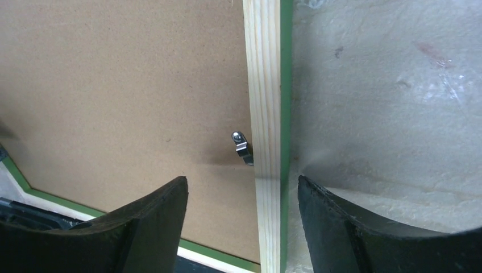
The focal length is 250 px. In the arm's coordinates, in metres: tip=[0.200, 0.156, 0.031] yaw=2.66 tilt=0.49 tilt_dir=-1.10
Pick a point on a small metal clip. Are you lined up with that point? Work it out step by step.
Small metal clip: pixel (243, 146)
Spot straight below the gripper: (247, 169)
Gap right in the picture ~ -0.002 m
Gap up in the picture ~ 0.017 m
Picture right, in the arm's axes = (cos(yaw), sin(yaw)) = (cos(2.66), sin(2.66)) = (-0.886, 0.463)
Picture up, in the arm's axes = (-sin(yaw), cos(yaw)) = (-0.463, -0.886)
Move = gap right * picture right + gap up * picture up = -0.002 * (-0.886, 0.463) + 0.017 * (-0.463, -0.886) = (-0.006, -0.016) m
New position = tip + move = (0.200, 0.156) + (-0.006, -0.016) = (0.194, 0.140) m
Length of the move = sqrt((-0.006)**2 + (-0.016)**2) = 0.017 m
Lined up (within 0.02 m)? 0.017 < 0.02, so yes
